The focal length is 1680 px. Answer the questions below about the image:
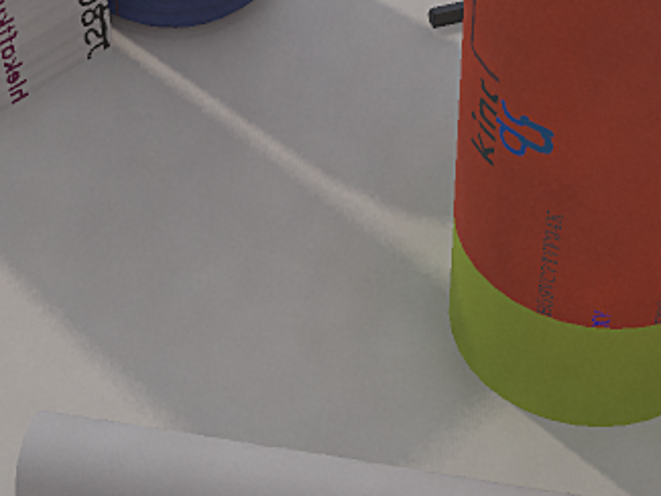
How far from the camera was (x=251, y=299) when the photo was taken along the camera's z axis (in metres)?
0.467

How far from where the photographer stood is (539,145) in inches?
14.59

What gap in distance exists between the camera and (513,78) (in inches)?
14.31

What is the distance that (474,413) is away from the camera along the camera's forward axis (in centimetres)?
44.0

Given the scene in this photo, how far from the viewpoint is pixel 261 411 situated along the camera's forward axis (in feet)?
1.450

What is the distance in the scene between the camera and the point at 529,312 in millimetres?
412

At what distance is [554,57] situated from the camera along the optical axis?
350mm

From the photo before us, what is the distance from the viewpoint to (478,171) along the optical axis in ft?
1.301
